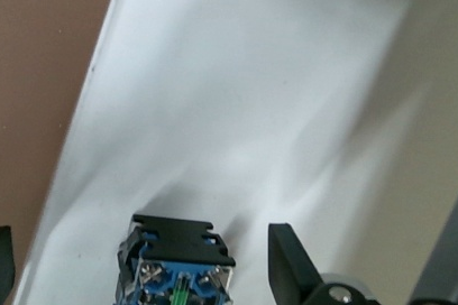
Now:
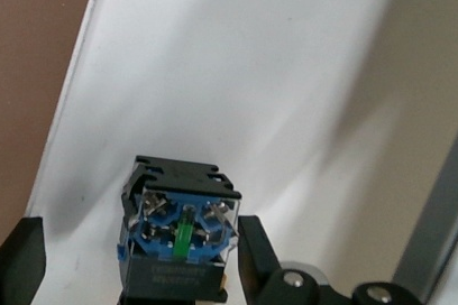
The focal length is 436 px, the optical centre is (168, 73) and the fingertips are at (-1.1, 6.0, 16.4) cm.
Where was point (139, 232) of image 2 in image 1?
[135, 300]
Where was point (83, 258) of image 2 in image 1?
out of view
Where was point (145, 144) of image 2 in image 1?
[142, 199]
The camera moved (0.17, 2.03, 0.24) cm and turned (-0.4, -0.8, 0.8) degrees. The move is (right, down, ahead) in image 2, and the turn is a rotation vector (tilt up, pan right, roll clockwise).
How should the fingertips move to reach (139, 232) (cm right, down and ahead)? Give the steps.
In image 1: (135, 300)
Lens distortion: small
Corrected for the turn = (135, 300) rotated by (0.4, 0.8, -0.8) degrees = (144, 296)
Disparity in y = 296 − 232 = 64 px
Pixels from centre = 296 − 73 = 223 px
Depth = (focal length × move down − pixels from centre × move ahead) ÷ disparity = (436 × 2.03 − 223 × 0.24) ÷ 64 = (885.08 − 53.52) ÷ 64 = 831.56 ÷ 64 = 13.0 cm
Right of the camera = (x − centre x) × depth ÷ focal length = (139 − 168) × 13.0 ÷ 436 = -0.9 cm
Down from the camera = (y − centre y) × depth ÷ focal length = (232 − 73) × 13.0 ÷ 436 = 4.7 cm
Offset = (right, down, depth) − fingertips = (-0.9, 4.7, 13.0) − (-1.1, 6.0, 16.4) = (0.2, -1.3, -3.4) cm
Between the fingers? maybe
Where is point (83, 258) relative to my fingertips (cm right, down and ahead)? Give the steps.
In image 1: out of view, so can't triangulate
Depth by eye ≈ 16.6 cm
Right of the camera = (x − centre x) × depth ÷ focal length = (83 − 168) × 16.6 ÷ 436 = -3.2 cm
Down from the camera = (y − centre y) × depth ÷ focal length = (258 − 73) × 16.6 ÷ 436 = 7.0 cm
Offset = (right, down, depth) − fingertips = (-3.2, 7.0, 16.6) − (-1.1, 6.0, 16.4) = (-2.1, 1.0, 0.2) cm
Between the fingers? maybe
